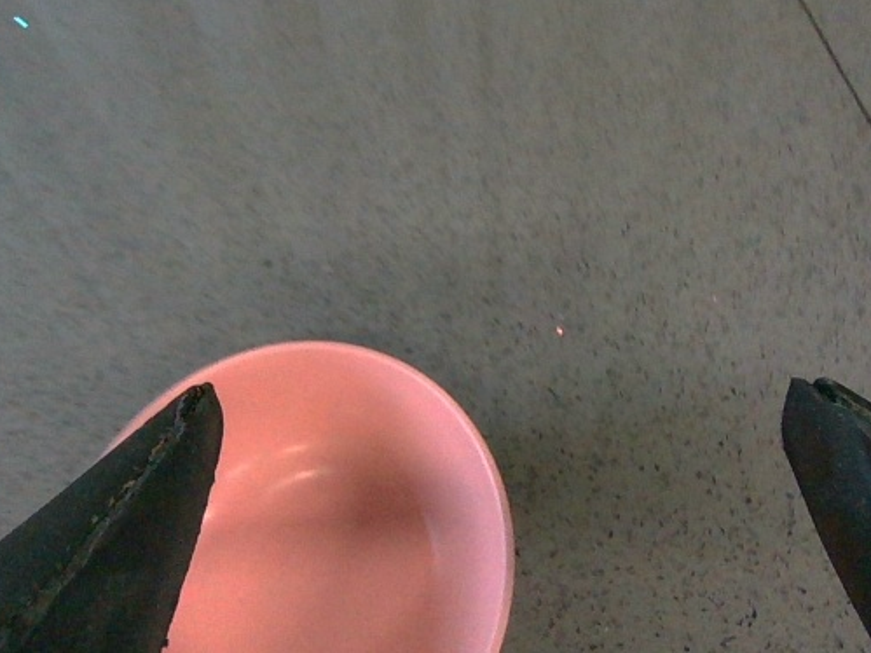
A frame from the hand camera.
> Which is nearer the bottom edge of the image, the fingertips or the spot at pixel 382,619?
The spot at pixel 382,619.
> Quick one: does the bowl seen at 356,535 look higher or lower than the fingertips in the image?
Lower.
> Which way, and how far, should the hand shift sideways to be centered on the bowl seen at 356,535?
Left 33 mm.
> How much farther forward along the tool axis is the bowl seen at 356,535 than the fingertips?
Approx. 91 mm.
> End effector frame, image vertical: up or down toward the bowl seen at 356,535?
Down.
